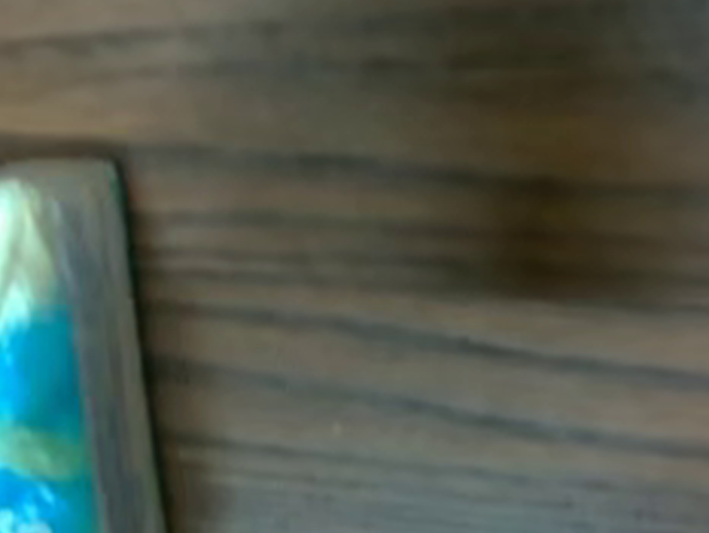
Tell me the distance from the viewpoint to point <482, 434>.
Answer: 13.5 cm
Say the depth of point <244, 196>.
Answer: 13.1 cm
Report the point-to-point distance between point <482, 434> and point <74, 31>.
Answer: 7.6 cm
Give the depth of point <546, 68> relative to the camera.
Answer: 12.3 cm
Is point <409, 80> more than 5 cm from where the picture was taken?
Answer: yes
